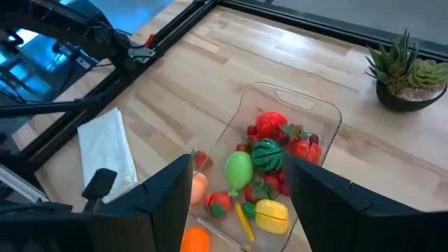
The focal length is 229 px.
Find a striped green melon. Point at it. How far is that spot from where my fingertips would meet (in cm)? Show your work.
Where the fingertips would meet: pixel (245, 164), depth ≈ 10.9 cm
Striped green melon: pixel (267, 154), depth ≈ 39.2 cm
Ahead = object depth - fingertip depth = 39.2 - 10.9 = 28.3 cm
Right of the fingertips ≈ 6.5 cm
Down from the fingertips ≈ 3.0 cm
Distance = √(ahead² + right² + down²) = √(28.3² + 6.5² + 3.0²) = 29.2 cm
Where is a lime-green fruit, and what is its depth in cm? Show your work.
Position in the image: (238, 169)
Opposite edges: (225, 174), (252, 174)
Size in the image = 252 - 225 = 27 px
Actual size ≈ 4.7 cm
Distance = focal length × actual size / size in the image = 229 × 4.7 / 27 = 39.9 cm
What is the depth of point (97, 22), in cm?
51.4
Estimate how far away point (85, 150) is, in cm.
55.7
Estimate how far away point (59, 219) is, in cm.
3.4
